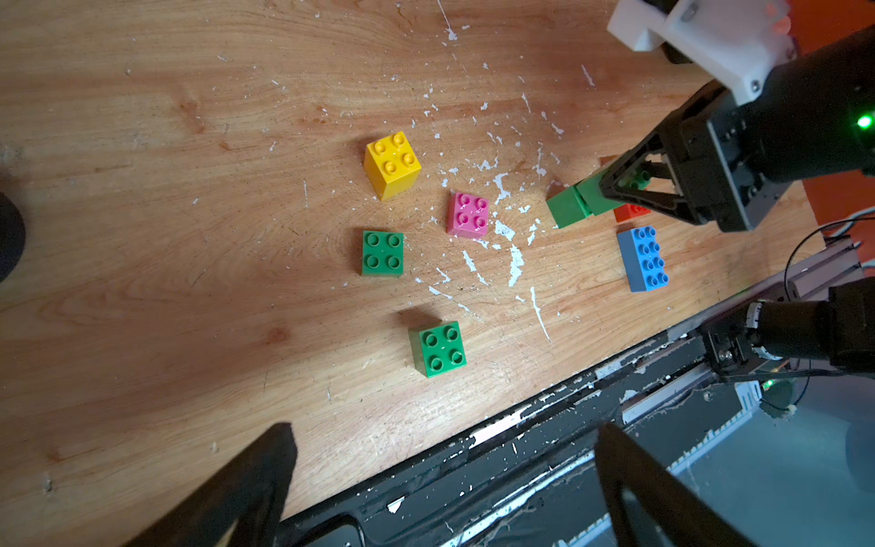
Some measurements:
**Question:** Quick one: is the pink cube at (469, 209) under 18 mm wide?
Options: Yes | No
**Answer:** No

